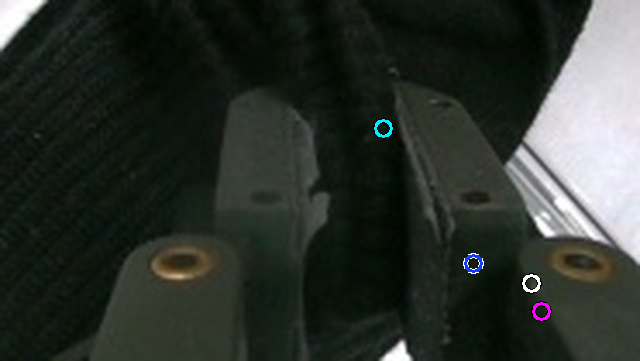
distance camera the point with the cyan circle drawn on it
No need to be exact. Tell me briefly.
It's 4in away.
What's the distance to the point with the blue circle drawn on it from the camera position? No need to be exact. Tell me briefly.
The point with the blue circle drawn on it sits about 3in away.
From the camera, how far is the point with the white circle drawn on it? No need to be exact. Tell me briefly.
Looks like 3in.
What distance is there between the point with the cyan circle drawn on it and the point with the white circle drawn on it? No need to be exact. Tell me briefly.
1in
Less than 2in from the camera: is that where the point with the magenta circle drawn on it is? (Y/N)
N
